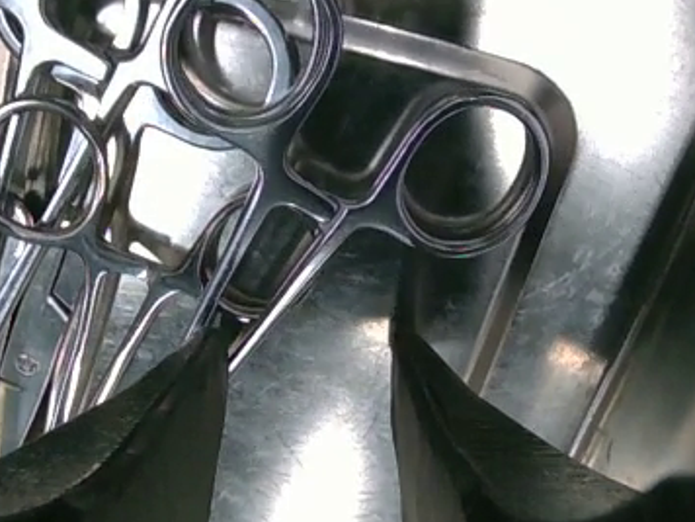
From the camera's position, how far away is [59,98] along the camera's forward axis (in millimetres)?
136

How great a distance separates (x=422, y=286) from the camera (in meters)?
0.15

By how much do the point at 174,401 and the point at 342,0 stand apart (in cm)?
7.1

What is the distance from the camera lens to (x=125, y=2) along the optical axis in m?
0.13

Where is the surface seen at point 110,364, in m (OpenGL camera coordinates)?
(-0.050, -0.022, -0.161)

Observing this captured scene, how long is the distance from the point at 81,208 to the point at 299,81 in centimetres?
5.0

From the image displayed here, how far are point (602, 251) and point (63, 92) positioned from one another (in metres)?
0.10

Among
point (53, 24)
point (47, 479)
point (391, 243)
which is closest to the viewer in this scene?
point (47, 479)

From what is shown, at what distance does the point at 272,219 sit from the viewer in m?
0.14

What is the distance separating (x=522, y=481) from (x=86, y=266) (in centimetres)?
10.3

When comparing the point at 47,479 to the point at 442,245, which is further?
the point at 442,245

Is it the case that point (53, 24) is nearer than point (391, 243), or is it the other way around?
point (53, 24)

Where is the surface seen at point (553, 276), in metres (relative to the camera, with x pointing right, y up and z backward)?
(0.040, -0.003, -0.148)

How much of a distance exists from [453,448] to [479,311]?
0.07 meters

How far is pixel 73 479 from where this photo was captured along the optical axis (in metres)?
0.08

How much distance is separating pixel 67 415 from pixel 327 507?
6.2 cm

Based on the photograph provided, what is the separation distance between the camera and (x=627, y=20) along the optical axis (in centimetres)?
12.6

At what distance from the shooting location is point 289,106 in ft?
0.43

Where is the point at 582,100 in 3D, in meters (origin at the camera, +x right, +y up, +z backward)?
(0.041, 0.028, -0.132)

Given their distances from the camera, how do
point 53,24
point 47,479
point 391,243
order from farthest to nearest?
point 391,243 > point 53,24 > point 47,479

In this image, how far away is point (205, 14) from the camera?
0.13m

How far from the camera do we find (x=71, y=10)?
0.419 ft

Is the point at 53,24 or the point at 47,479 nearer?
the point at 47,479
